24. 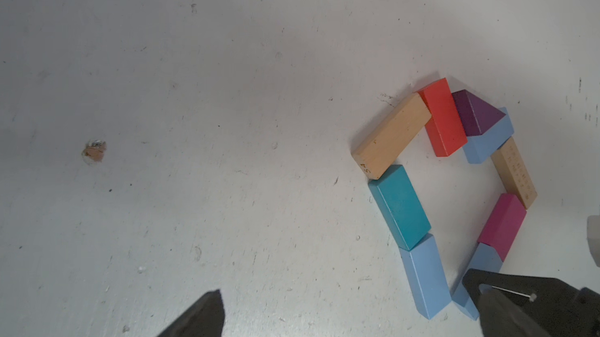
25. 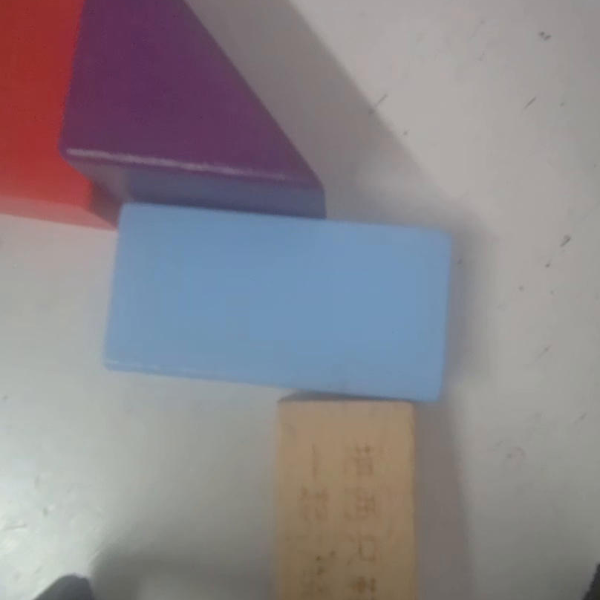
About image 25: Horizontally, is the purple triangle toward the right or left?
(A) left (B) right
A
